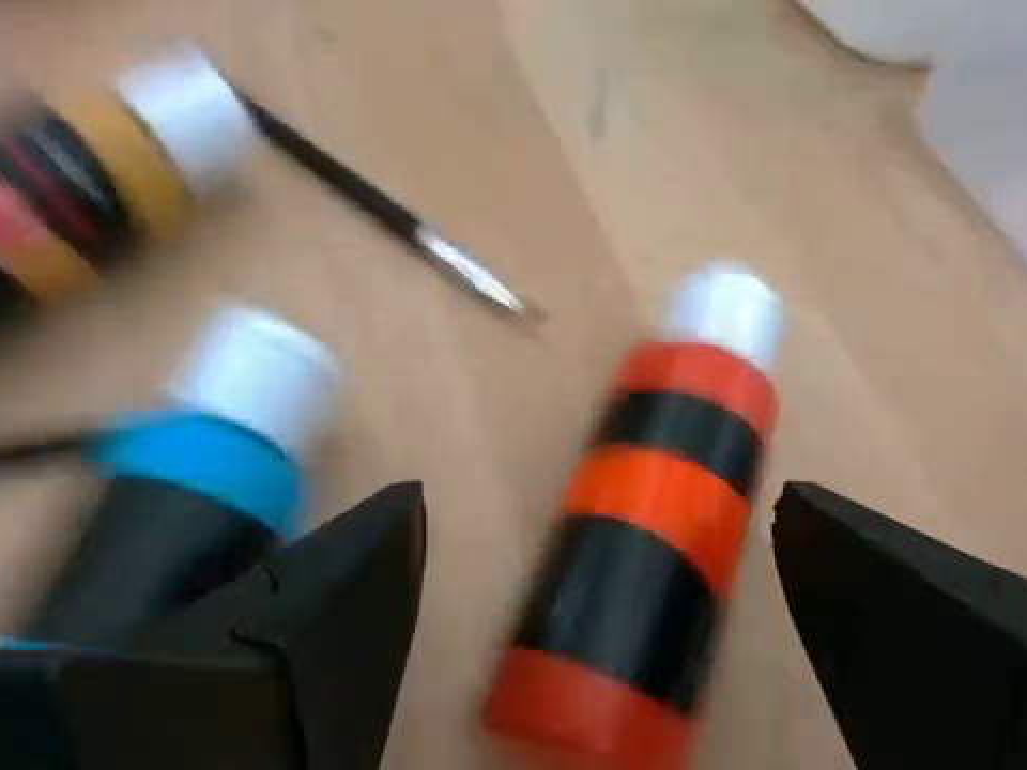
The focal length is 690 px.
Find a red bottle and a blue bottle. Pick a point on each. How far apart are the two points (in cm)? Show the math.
Red bottle: pixel (645, 533), depth ≈ 11.1 cm
Blue bottle: pixel (208, 463), depth ≈ 10.5 cm
Offset in the image plane ≈ 6.9 cm
Depth offset = 11.1 − 10.5 = 0.6 cm
Straight-line distance = √(offset in the image plane² + depth offset²) = √(6.9² + 0.6²) = 6.9 cm
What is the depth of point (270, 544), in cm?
11.3
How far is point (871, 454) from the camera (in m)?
0.16
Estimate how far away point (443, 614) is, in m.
0.13
